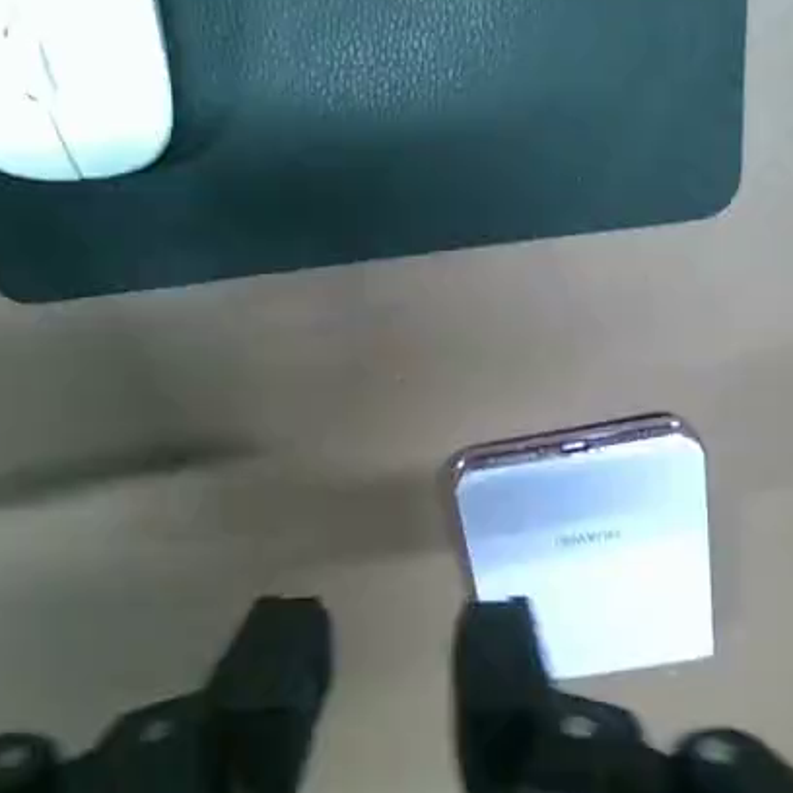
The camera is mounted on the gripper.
<question>If the photo were read like a map with north at the top, which of the white mouse or the phone would be further north?</question>
<answer>The white mouse.</answer>
<question>In a y-up frame laid over the photo, is the y component of the offset vector from the phone toward the white mouse negative or positive?</question>
<answer>Positive.</answer>
<question>Is more or less of the white mouse found on the photo's right half than on its left half?</question>
<answer>Less.</answer>
<question>With sorted(objs, key=lambda o: -o.x), would the white mouse appear after or before a detection at the image's centre column?</question>
<answer>After.</answer>
